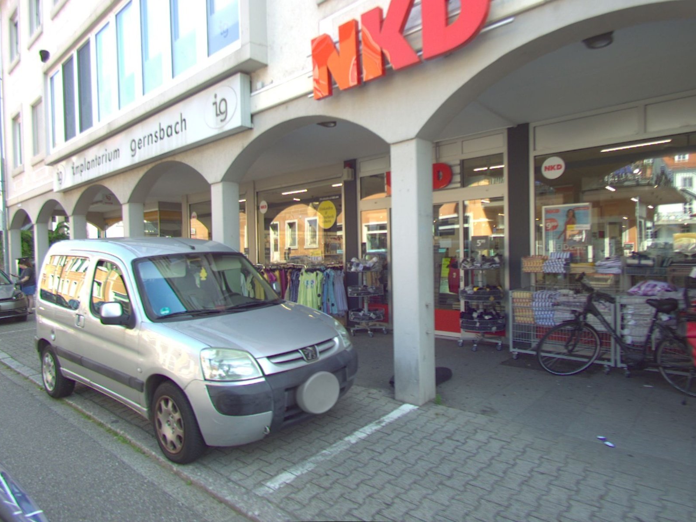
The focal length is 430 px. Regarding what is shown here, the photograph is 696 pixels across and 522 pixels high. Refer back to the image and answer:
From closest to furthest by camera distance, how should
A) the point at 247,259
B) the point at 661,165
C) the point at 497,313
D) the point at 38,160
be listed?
the point at 247,259
the point at 497,313
the point at 661,165
the point at 38,160

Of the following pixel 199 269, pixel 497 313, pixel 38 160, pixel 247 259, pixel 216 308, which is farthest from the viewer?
pixel 38 160

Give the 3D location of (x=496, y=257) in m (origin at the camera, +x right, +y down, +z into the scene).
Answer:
(2.14, -0.05, 6.30)

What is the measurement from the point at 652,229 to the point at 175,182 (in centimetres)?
956

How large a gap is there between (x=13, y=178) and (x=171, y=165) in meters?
10.2

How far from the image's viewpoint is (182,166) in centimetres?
883

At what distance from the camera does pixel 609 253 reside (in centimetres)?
588

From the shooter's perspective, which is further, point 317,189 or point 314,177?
point 317,189

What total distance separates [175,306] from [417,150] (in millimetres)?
3074

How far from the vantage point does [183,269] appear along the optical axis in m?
4.21

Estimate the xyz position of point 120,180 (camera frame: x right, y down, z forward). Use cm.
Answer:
(-447, -154, 849)

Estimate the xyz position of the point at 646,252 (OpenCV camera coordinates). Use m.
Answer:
(3.48, -0.10, 5.10)

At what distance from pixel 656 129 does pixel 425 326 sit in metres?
4.25

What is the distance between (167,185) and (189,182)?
29.8 inches

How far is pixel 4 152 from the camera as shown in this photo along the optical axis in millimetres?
14958

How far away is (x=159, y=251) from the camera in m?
4.05

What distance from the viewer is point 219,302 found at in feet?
17.0

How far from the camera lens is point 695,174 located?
963 centimetres

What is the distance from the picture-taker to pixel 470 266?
10465 mm

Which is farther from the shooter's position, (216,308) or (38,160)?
(38,160)

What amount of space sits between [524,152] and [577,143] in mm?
664

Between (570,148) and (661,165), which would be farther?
(661,165)

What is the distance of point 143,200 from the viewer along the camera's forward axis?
8.50m
